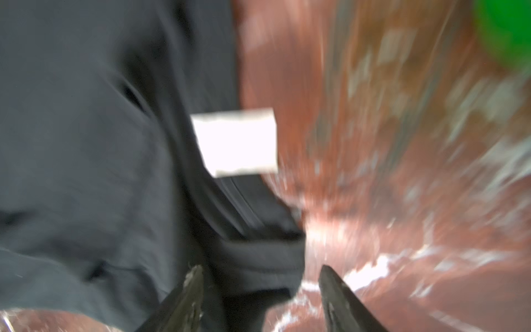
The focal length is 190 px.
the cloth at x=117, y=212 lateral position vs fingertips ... 0.104 m left
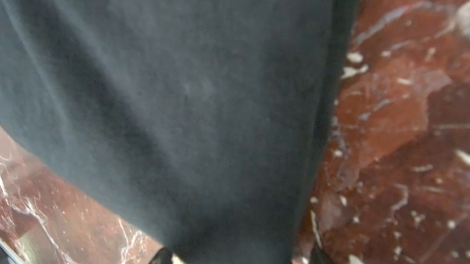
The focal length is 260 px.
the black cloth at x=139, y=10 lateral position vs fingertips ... 0.027 m left
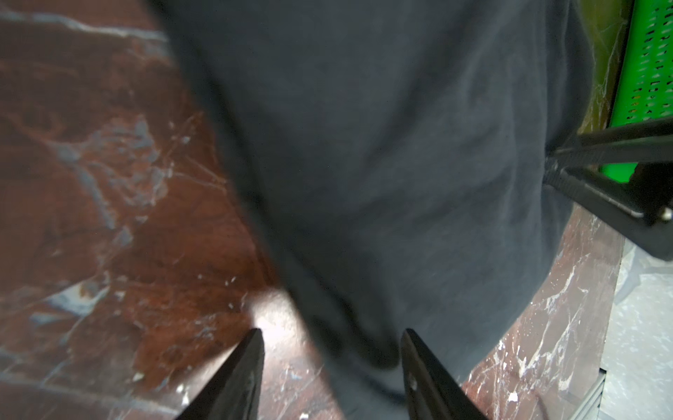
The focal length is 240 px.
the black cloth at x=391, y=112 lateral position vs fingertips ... 0.024 m right
